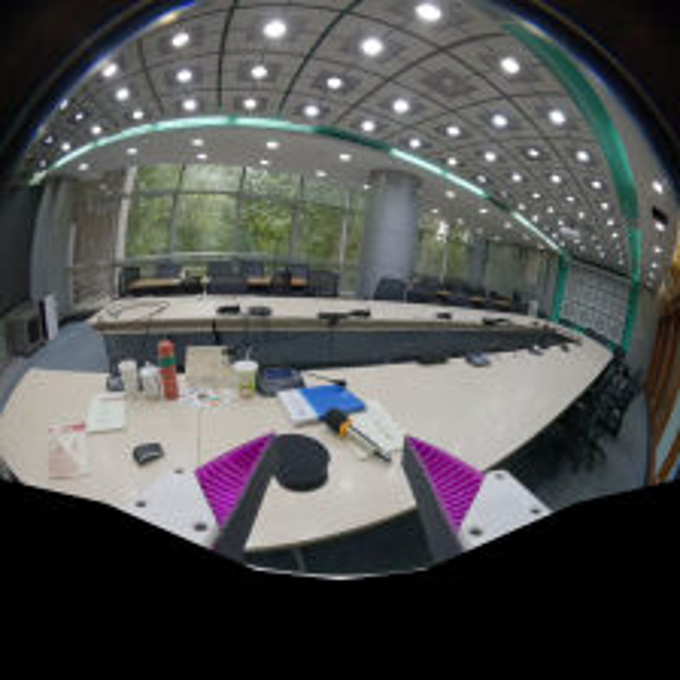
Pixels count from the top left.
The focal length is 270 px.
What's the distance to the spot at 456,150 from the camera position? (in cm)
278.4 centimeters.
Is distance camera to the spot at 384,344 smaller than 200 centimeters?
No.
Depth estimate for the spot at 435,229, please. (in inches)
279.4 inches.
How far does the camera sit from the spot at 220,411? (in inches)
34.2 inches.
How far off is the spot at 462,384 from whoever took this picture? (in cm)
134.3 centimeters.
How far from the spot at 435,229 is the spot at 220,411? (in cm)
787.4 centimeters.
